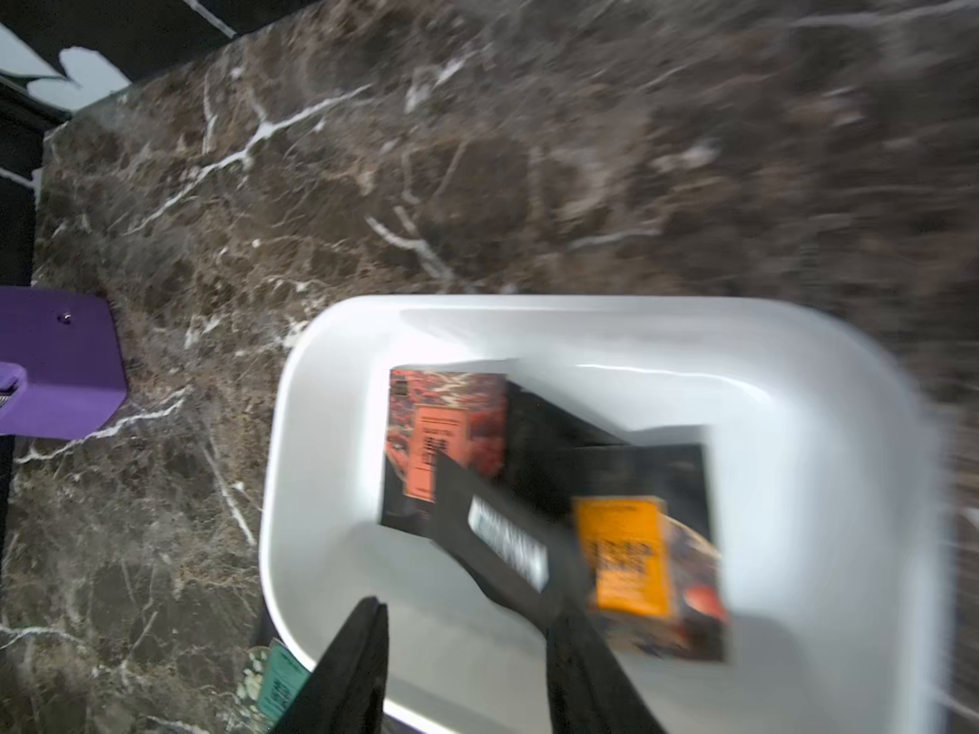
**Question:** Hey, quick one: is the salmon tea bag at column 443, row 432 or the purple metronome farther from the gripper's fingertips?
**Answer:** purple metronome

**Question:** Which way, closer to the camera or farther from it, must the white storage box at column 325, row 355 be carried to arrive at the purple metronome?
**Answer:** farther

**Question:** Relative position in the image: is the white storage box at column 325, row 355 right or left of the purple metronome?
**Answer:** right

